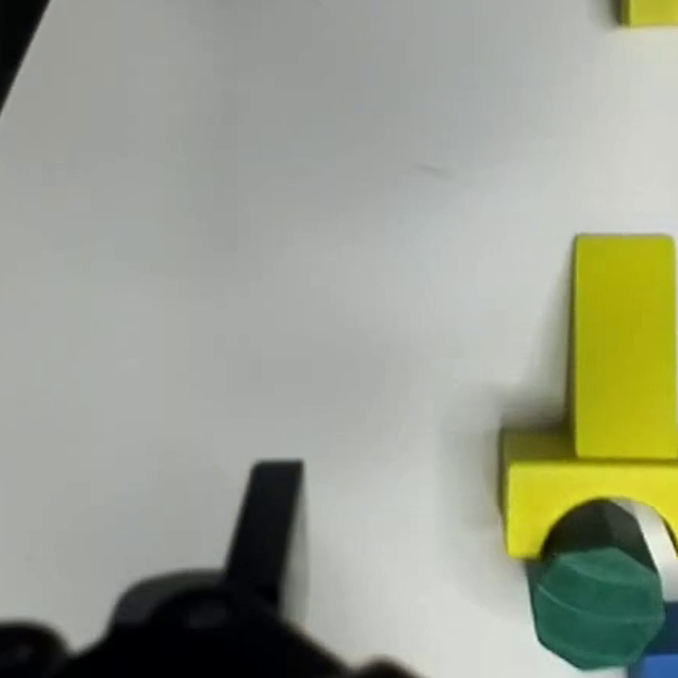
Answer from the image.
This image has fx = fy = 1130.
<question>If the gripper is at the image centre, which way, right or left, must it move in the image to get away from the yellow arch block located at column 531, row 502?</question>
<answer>Left.</answer>
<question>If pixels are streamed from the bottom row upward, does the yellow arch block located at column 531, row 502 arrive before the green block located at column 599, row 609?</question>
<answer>No.</answer>
